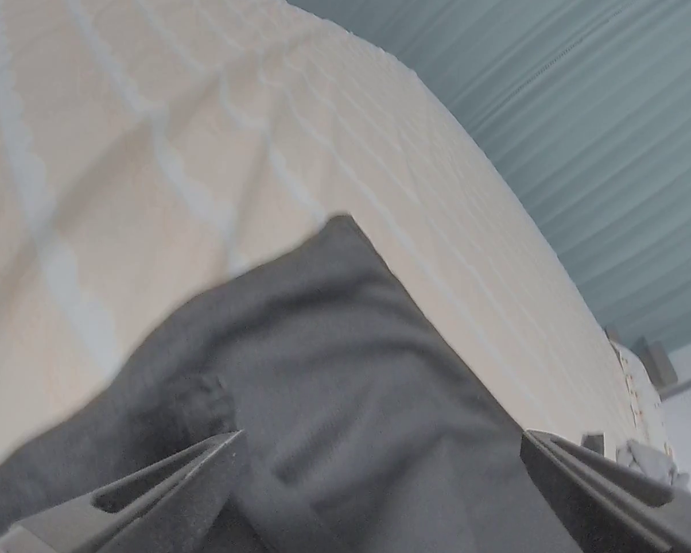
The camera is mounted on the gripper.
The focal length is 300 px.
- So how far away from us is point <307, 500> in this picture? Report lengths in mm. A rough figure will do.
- Approx. 97 mm
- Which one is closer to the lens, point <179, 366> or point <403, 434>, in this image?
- Point <179, 366>
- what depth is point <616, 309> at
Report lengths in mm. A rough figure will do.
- Approx. 1241 mm
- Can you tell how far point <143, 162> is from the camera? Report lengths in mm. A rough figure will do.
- Approx. 138 mm
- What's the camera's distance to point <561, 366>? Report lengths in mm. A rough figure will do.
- Approx. 391 mm
